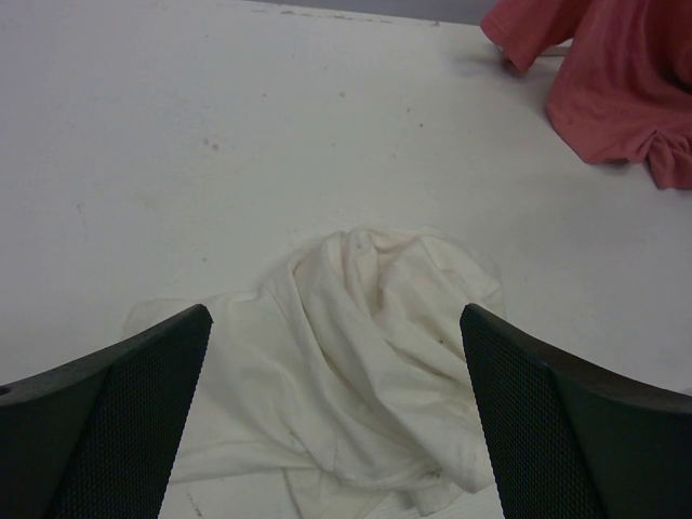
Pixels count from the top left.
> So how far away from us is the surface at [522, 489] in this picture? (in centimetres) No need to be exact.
Approx. 10 centimetres.
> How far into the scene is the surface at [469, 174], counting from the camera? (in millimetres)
Approx. 539 millimetres.
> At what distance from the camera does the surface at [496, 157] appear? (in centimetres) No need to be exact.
Approx. 57 centimetres.
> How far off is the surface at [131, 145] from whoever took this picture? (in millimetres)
Approx. 429 millimetres.
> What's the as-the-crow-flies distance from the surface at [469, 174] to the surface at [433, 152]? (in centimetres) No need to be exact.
Approx. 5 centimetres.
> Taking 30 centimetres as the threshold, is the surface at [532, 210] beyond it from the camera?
Yep.
